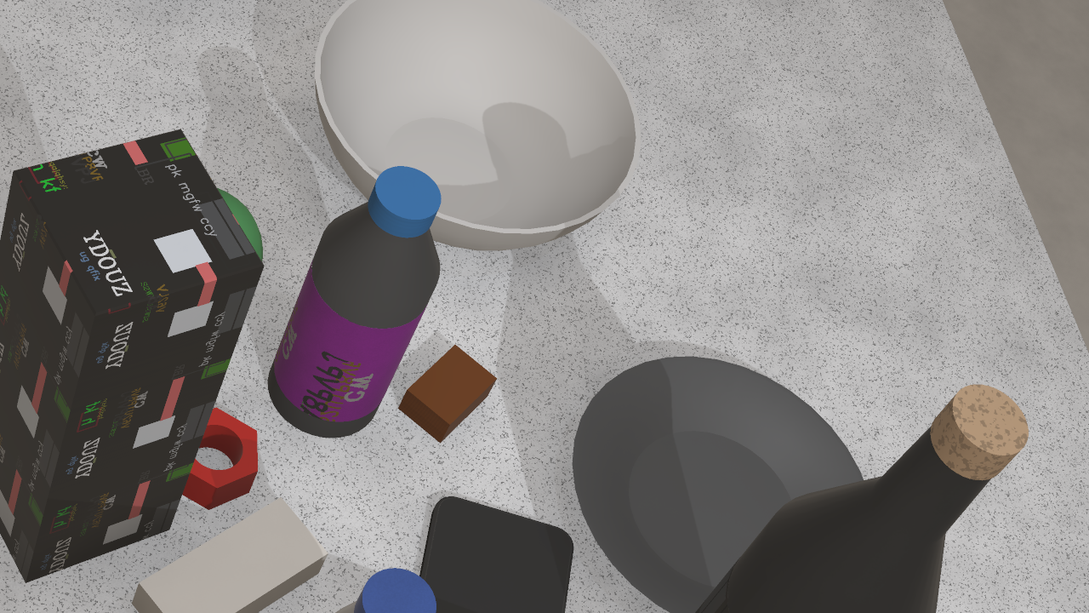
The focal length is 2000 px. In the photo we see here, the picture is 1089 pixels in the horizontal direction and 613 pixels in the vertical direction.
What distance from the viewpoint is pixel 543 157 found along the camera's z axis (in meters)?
1.125

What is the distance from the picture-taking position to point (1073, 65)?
2573 mm

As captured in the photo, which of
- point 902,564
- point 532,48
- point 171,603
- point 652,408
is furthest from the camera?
point 532,48

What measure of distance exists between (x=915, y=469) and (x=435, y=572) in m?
0.294

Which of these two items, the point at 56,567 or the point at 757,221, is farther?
the point at 757,221

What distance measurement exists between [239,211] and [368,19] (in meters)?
0.176

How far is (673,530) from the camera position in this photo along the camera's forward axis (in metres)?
1.012

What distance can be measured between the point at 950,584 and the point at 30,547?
1.566 feet

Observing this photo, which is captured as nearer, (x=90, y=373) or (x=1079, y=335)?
(x=90, y=373)

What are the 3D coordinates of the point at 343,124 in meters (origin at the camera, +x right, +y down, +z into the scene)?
(-0.108, -0.098, 1.079)

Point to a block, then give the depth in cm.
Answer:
(237,567), 90.2 cm

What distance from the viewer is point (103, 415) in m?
0.796

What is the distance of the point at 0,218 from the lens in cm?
99.6

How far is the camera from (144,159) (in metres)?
0.779

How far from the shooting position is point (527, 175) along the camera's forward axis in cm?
112.1

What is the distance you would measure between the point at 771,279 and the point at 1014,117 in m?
1.422

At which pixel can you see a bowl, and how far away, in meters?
(479, 113), 1.136 meters

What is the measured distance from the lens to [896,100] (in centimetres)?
127.2

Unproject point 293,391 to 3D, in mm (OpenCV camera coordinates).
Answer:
(-120, 41, 963)
